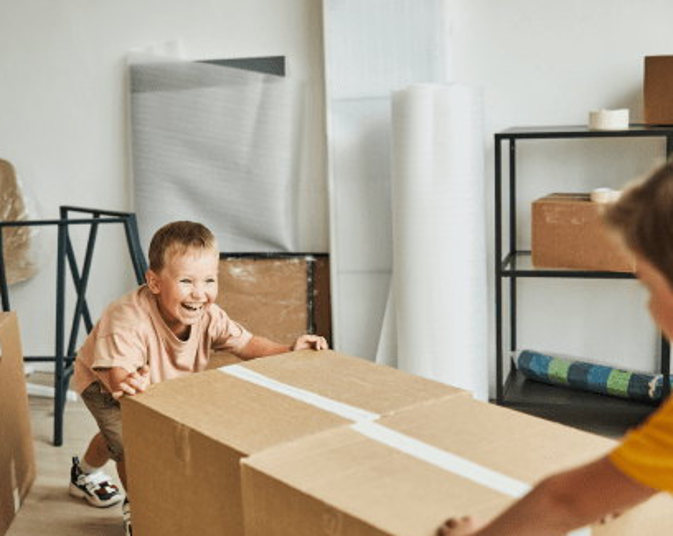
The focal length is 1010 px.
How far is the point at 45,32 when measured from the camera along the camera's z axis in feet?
12.3

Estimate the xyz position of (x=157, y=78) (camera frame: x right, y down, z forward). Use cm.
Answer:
(-63, -67, 363)

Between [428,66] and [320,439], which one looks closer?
[320,439]

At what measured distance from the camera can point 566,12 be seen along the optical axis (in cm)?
323

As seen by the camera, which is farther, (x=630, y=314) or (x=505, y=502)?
(x=630, y=314)

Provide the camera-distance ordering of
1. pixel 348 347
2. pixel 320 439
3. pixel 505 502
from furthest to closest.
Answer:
pixel 348 347 → pixel 320 439 → pixel 505 502

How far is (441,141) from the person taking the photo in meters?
3.03

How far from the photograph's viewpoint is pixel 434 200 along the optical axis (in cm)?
305

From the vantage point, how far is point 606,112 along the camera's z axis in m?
2.91

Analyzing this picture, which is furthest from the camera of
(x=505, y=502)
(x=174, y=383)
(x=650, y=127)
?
(x=650, y=127)

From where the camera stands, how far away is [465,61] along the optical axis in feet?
11.0

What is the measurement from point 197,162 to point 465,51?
1.02m

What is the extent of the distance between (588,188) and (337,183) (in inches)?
32.6

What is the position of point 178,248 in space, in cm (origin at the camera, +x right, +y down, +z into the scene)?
(-33, -4, 211)

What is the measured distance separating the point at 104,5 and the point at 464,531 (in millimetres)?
3031

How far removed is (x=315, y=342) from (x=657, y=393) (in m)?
1.45

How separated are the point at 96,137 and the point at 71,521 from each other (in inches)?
67.7

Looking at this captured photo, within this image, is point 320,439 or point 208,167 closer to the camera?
point 320,439

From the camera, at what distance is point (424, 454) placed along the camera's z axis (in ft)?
4.51

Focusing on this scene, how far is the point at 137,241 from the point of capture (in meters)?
3.22

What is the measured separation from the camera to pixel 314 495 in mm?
1249

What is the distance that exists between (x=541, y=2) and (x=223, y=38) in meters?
1.10

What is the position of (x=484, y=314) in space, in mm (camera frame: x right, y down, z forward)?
(480, 150, 3254)
